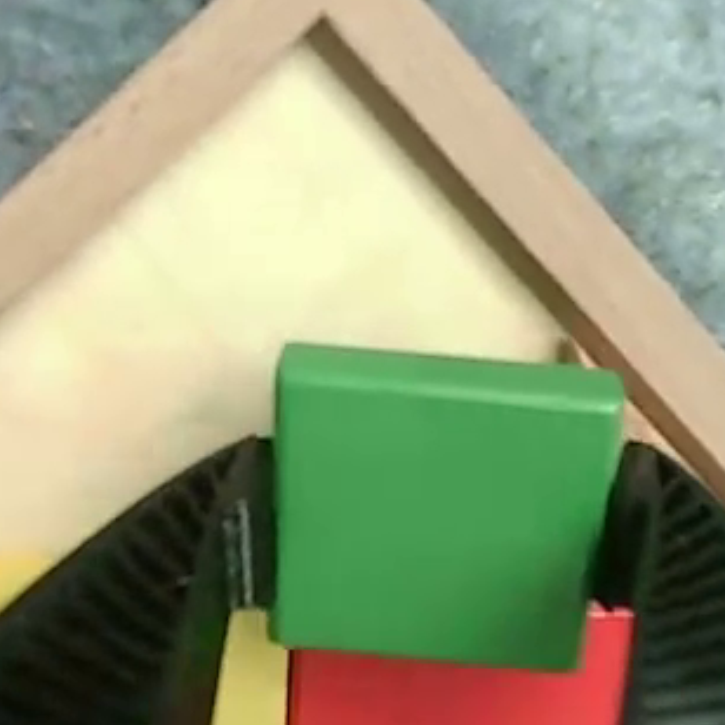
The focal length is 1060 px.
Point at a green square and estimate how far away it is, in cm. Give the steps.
Location: (443, 483)
Opposite edges: (278, 496), (602, 521)
Apparent size = sqrt((602 - 278)^2 + (521 - 496)^2) = 325 px
Real size ≈ 3.5 cm
Distance = focal length * real size / apparent size = 1060 * 3.5 / 325 = 11.4 cm
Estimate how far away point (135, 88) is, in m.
0.121
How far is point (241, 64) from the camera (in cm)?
12.2
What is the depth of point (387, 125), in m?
0.130
